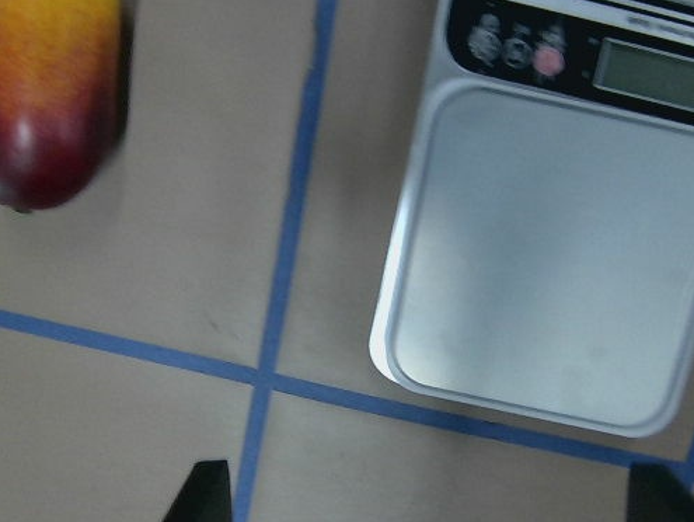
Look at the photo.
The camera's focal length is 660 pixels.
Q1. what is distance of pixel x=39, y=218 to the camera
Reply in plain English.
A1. Pixel x=39, y=218 sits 13.0 in from the camera.

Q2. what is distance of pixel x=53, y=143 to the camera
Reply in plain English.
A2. Pixel x=53, y=143 sits 11.2 in from the camera.

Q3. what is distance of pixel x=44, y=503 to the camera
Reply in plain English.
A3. Pixel x=44, y=503 sits 14.6 in from the camera.

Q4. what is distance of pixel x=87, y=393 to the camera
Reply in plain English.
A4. Pixel x=87, y=393 sits 13.9 in from the camera.

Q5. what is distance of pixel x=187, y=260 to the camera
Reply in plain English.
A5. Pixel x=187, y=260 sits 13.1 in from the camera.

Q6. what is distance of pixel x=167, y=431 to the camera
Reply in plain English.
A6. Pixel x=167, y=431 sits 14.1 in from the camera.

